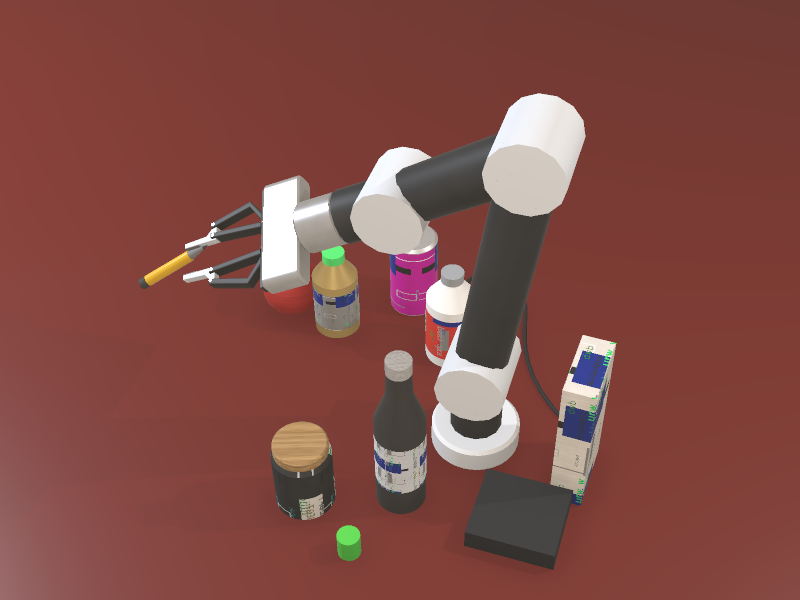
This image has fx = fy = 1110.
Question: Can you tell me whether the bottle at (336, 294) or the jar at (303, 470) is closer to the camera?
Answer: Closer: the jar

Question: What's the z-distance of the box at (518, 518) from the camera?
Answer: Estimated at 128 cm.

Question: Estimate the distance from the camera to the can at (414, 275).
Answer: It's 151 cm away.

